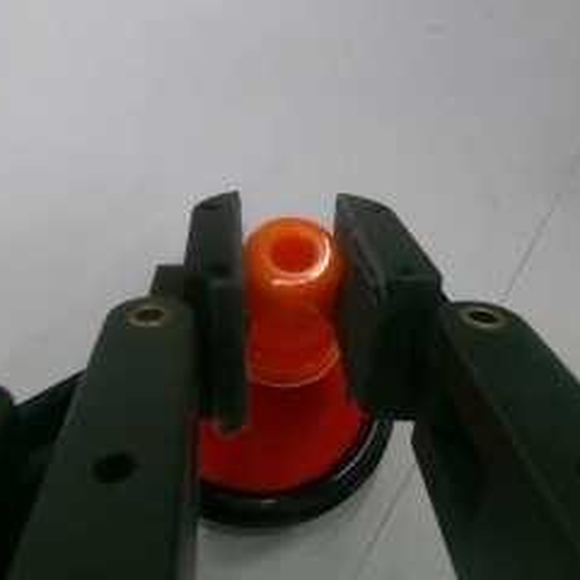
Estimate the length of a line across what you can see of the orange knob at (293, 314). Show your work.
Real size ≈ 3.4 cm
Edges: (293, 218), (293, 385)
Size in the image = 385 - 218 = 167 px
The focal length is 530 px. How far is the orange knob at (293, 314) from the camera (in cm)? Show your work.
Depth = focal length * real size / size in the image = 530 * 3.4 / 167 = 10.8 cm
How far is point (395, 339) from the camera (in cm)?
8.0
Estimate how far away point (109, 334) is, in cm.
7.0
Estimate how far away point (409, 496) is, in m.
0.125
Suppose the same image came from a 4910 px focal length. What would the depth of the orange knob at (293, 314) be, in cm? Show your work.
Depth = focal length * real size / size in the image = 4910 * 3.4 / 167 = 100.0 cm
